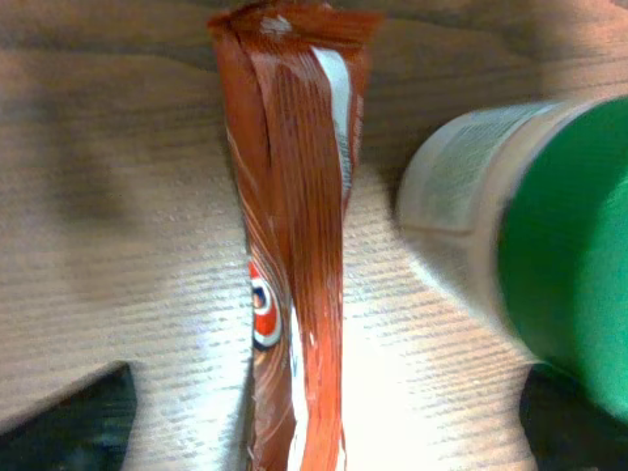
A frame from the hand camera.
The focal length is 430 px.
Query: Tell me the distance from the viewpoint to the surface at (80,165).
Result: 124 mm
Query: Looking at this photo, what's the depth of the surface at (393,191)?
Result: 145 mm
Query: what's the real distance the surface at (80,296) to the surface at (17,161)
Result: 43 mm
